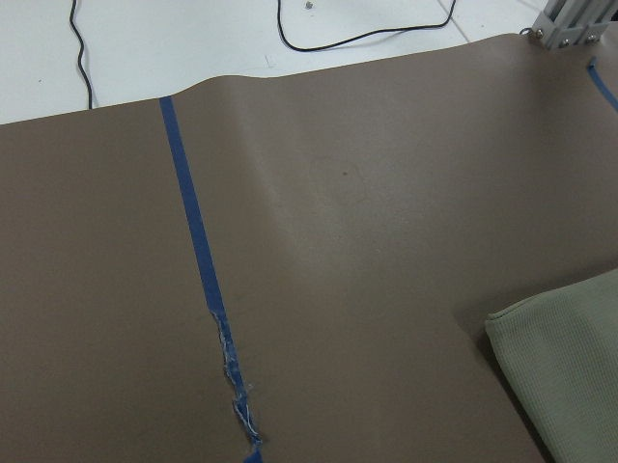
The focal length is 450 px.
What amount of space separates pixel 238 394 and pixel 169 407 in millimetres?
40

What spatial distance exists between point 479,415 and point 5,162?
1.232ft

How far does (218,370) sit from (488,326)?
17.7 cm

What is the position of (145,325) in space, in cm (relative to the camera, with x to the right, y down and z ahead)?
(-10.4, 5.8, 28.5)

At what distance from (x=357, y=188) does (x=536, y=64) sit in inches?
9.54

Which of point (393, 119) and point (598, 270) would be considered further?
point (393, 119)

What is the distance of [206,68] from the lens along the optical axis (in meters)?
0.547

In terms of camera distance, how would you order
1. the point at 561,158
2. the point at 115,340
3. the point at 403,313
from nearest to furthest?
the point at 115,340, the point at 403,313, the point at 561,158

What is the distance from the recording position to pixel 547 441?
0.264 meters

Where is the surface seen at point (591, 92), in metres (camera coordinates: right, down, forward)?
(0.267, -0.135, 0.424)

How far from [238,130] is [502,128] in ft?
0.749

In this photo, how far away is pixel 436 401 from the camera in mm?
274

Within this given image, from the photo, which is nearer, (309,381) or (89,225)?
(309,381)

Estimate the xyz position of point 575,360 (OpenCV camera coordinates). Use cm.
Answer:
(17.2, 8.2, 29.0)

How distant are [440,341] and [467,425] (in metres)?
0.052

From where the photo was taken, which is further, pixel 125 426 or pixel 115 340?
pixel 115 340

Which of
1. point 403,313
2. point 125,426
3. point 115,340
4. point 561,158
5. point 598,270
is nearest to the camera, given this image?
point 125,426

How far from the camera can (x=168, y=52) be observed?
1.822 feet

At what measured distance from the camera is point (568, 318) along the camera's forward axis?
302mm

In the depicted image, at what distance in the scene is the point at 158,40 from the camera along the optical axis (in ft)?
1.849

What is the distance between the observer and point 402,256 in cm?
32.2

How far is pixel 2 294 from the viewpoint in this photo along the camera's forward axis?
0.943ft

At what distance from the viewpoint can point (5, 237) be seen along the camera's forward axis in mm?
306
